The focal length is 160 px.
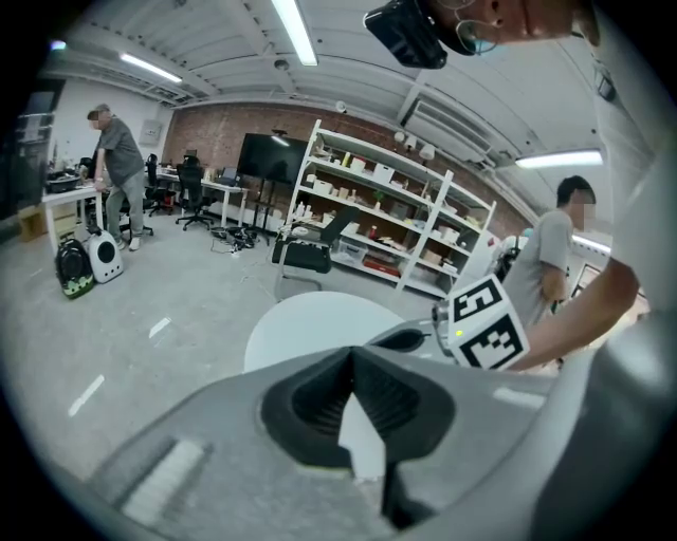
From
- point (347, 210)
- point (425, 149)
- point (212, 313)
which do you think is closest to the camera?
point (212, 313)

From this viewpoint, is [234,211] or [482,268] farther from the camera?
[234,211]

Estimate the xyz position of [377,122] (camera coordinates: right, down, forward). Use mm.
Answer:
(605, -2638, 2243)

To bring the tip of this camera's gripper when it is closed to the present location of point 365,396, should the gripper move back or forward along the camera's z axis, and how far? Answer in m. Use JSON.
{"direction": "back", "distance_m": 0.020}

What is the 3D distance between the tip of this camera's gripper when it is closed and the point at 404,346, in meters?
0.121

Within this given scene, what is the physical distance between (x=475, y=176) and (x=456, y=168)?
488 millimetres

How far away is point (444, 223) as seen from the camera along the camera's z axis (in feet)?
8.594

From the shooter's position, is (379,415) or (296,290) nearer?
(379,415)

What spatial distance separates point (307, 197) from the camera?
2522 mm

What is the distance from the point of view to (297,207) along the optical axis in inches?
93.13

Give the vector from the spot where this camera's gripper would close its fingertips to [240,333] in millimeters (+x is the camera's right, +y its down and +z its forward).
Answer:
(-740, 412, 870)

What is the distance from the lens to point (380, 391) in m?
0.076

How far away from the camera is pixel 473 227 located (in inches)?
87.76

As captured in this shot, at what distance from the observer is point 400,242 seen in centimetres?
278.6

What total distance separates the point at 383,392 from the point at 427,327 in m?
0.147

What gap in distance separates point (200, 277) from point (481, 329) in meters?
1.932

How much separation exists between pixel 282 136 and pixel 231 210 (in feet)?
6.093

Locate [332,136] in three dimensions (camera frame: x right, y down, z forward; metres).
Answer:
(-0.157, -1.932, 1.949)

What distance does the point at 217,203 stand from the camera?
2.744 metres

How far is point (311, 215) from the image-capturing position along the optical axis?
2404 millimetres

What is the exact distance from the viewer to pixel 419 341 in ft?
0.594

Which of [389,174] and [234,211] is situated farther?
[234,211]

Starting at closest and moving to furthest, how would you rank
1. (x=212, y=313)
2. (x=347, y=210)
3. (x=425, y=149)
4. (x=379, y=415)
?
(x=379, y=415) < (x=212, y=313) < (x=347, y=210) < (x=425, y=149)

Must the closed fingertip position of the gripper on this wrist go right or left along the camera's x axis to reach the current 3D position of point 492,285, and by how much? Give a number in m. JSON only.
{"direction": "right", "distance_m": 0.152}

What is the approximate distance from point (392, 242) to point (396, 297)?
35.23 inches

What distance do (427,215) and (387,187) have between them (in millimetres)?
865

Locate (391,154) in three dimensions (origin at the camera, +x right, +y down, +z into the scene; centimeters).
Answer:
(70.0, -164.6, 197.3)
